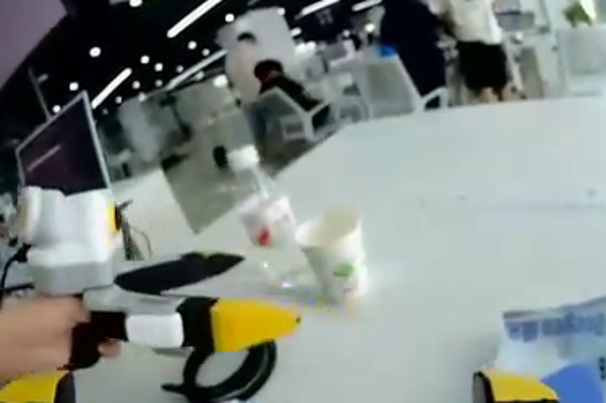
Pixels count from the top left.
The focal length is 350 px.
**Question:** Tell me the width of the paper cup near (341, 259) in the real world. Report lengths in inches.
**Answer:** 2.2

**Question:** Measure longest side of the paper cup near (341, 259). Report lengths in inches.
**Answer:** 3.7

